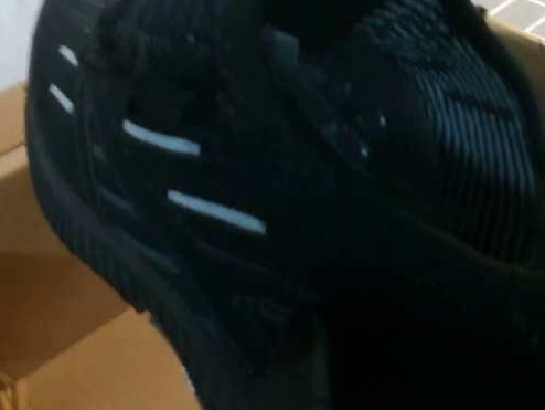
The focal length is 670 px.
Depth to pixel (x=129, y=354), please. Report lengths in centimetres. 38.6 centimeters.
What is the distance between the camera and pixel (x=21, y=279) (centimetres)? 34.4 centimeters.
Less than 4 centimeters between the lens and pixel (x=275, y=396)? No.
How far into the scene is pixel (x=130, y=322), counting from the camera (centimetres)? 40.2 centimeters.
